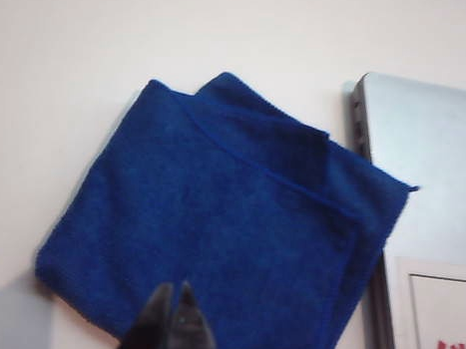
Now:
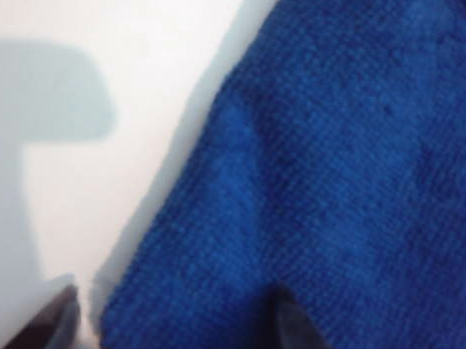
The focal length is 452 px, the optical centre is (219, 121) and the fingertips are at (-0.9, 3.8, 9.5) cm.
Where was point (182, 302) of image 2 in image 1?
[70, 249]
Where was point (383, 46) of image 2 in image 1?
[157, 141]
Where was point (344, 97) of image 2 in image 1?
[143, 161]
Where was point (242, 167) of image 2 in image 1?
[99, 192]
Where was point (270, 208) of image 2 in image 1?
[113, 209]
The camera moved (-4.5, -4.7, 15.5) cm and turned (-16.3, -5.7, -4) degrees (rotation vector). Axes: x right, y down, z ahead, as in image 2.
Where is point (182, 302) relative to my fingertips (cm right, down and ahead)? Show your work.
Match in image 1: (70, 249)
Lens distortion: small
Corrected for the turn = (70, 249) rotated by (16.3, 5.7, 4) degrees = (119, 107)
Parallax in y = 107 - 302 = -195 px
Pixels from centre = 107 - 121 = -14 px
Depth = (focal length * move down - pixels from centre * move ahead) / parallax = (452 * (-4.7) - (-14) * 15.5) / (-195) = (-2124.4 - (-217)) / (-195) = -1907.4 / (-195) = 9.8 cm
Right of the camera = (x - centre x) * depth / focal length = (182 - 219) * 9.8 / 452 = -0.8 cm
Down from the camera = (y - centre y) * depth / focal length = (302 - 121) * 9.8 / 452 = 3.9 cm
Offset = (right, down, depth) - fingertips = (-0.8, 3.9, 9.8) - (-0.9, 3.8, 9.5) = (0.1, 0.1, 0.3) cm
Between the fingers? yes
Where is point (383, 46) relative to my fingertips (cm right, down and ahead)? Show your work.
Match in image 1: (157, 141)
Lens distortion: small
Corrected for the turn = (157, 141) rotated by (16.3, 5.7, 4) degrees = (205, 8)
Parallax in x = 205 - 383 = -178 px
Pixels from centre = 205 - 219 = -14 px
Depth = (focal length * move right - pixels from centre * move ahead) / parallax = (452 * (-4.5) - (-14) * 15.5) / (-178) = (-2034 - (-217)) / (-178) = -1817 / (-178) = 10.2 cm
Right of the camera = (x - centre x) * depth / focal length = (383 - 219) * 10.2 / 452 = 3.7 cm
Down from the camera = (y - centre y) * depth / focal length = (46 - 121) * 10.2 / 452 = -1.7 cm
Offset = (right, down, depth) - fingertips = (3.7, -1.7, 10.2) - (-0.9, 3.8, 9.5) = (4.6, -5.5, 0.7) cm
Between the fingers? no
